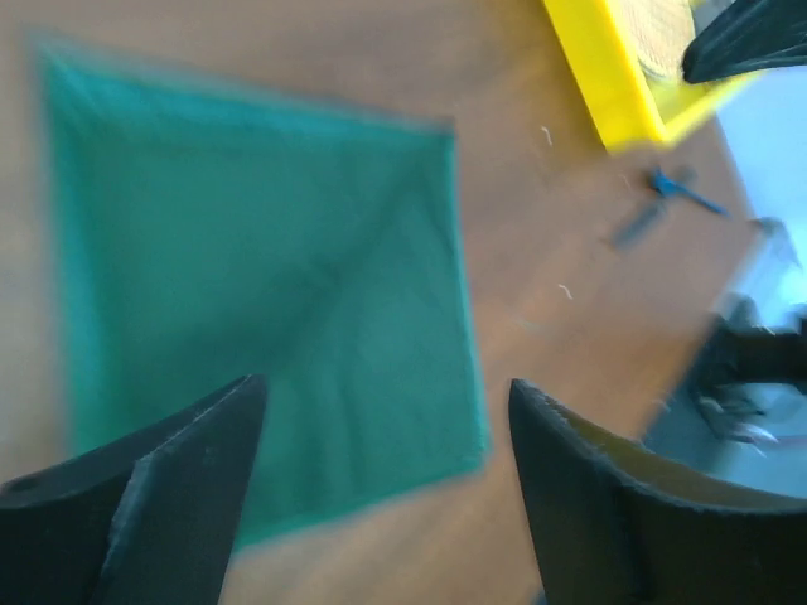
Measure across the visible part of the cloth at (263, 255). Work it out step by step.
True size ≈ 24.9 cm
Endpoints: (249, 90), (288, 529)
Size in pixels = √((288 - 249)² + (529 - 90)²) = 441 px
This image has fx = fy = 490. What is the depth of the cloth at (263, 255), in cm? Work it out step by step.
Depth = focal length · true size / size in pixels = 490 · 24.9 / 441 = 27.7 cm
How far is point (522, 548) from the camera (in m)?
0.360
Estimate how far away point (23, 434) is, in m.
0.207
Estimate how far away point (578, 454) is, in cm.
8.9
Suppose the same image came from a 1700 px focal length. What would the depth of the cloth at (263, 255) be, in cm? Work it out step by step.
Depth = focal length · true size / size in pixels = 1700 · 24.9 / 441 = 96.0 cm
